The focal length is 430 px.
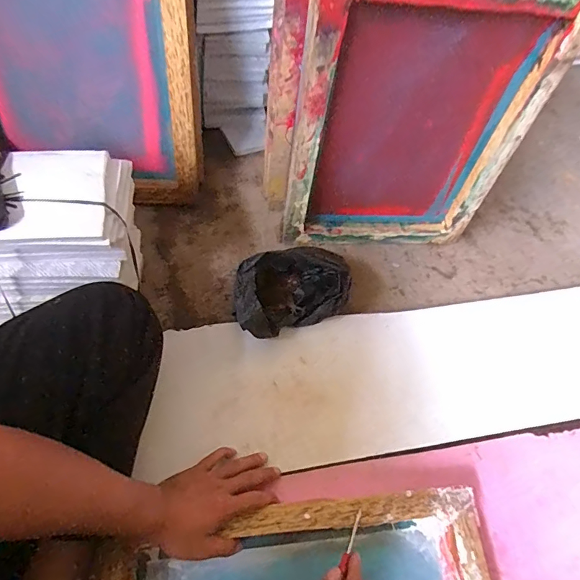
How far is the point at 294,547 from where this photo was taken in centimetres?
56.5

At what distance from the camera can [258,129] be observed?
36.61 inches

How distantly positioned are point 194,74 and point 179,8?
0.094m

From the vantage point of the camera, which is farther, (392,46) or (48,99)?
(48,99)

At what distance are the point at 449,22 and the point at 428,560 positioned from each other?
0.688 meters

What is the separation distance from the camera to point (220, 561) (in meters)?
0.548

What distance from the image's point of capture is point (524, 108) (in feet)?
2.049

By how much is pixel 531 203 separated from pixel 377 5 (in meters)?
0.629

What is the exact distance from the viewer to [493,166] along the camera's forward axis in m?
0.707

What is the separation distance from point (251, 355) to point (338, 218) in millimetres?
312

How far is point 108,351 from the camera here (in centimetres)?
55.4

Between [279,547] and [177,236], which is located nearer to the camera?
[279,547]

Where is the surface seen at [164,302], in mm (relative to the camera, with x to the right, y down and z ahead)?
(-216, 22, 740)

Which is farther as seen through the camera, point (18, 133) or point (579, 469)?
point (18, 133)

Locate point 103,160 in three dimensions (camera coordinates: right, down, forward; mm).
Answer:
(-254, -176, 588)

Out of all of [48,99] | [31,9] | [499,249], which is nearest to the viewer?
[31,9]

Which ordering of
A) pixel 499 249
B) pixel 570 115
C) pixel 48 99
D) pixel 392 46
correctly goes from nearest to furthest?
pixel 392 46 < pixel 48 99 < pixel 499 249 < pixel 570 115

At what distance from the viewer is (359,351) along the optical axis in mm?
717

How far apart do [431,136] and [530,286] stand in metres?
0.369

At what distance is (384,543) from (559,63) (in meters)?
0.673

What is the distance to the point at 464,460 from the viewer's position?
2.097 ft

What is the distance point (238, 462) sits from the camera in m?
0.586

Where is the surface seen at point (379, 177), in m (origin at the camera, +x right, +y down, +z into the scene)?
(0.155, -0.195, 0.752)
